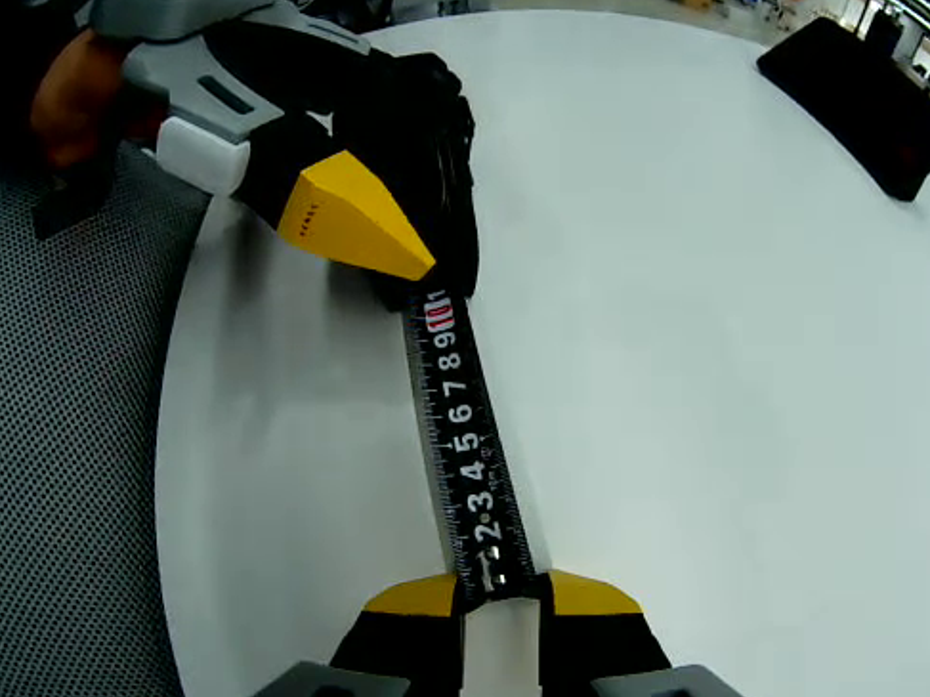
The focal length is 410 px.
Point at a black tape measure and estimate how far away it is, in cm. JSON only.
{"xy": [466, 464], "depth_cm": 12.0}
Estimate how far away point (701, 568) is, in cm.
12.4
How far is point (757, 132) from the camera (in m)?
0.22
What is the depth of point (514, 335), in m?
0.16
